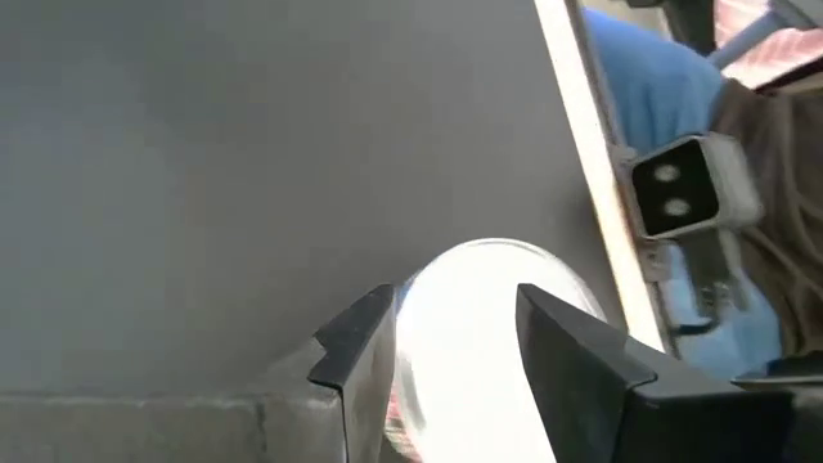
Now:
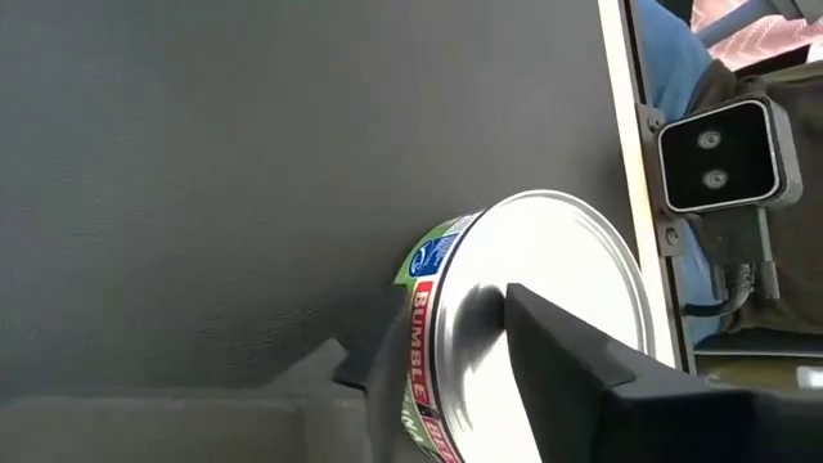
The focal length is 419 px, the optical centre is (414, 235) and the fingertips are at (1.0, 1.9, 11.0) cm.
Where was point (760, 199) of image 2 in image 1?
[715, 222]
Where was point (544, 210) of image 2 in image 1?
[491, 254]
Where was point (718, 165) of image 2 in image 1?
[675, 195]
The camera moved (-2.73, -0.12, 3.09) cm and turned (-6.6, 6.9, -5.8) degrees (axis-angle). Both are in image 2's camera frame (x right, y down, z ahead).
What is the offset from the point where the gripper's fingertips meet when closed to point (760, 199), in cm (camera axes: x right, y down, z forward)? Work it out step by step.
Match in image 1: (715, 222)
Lens distortion: small
With the camera's turn undone = (715, 222) rotated by (6.6, -6.9, 5.8) degrees = (648, 202)
Parallax in x = 648 - 760 = -112 px
Pixels from centre = 648 - 414 = 234 px
Depth = (focal length * move right - pixels from centre * move ahead) / parallax = (419 * (-2.73) - 234 * 3.09) / (-112) = (-1143.87 - 723.06) / (-112) = -1866.93 / (-112) = 16.7 cm
Right of the camera: about 14.0 cm
Down from the camera: about -1.4 cm
From the fingertips = (right, down, depth) - fingertips = (14.0, -1.4, 16.7) - (1.0, 1.9, 11.0) = (13.0, -3.3, 5.7) cm
Is that point where the fingertips would close? no
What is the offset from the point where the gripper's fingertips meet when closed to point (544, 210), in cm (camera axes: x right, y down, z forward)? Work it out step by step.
Match in image 1: (491, 254)
Lens distortion: small
With the camera's turn undone = (491, 254) rotated by (6.6, -6.9, 5.8) degrees = (440, 211)
Parallax in x = 440 - 544 = -104 px
Pixels from centre = 440 - 414 = 26 px
Depth = (focal length * move right - pixels from centre * move ahead) / parallax = (419 * (-2.73) - 26 * 3.09) / (-104) = (-1143.87 - 80.34) / (-104) = -1224.21 / (-104) = 11.8 cm
Right of the camera = (x - centre x) * depth / focal length = (544 - 414) * 11.8 / 419 = 3.7 cm
Down from the camera = (y - centre y) * depth / focal length = (210 - 235) * 11.8 / 419 = -0.7 cm
From the fingertips = (right, down, depth) - fingertips = (3.7, -0.7, 11.8) - (1.0, 1.9, 11.0) = (2.7, -2.6, 0.8) cm
Is that point where the fingertips would close? no
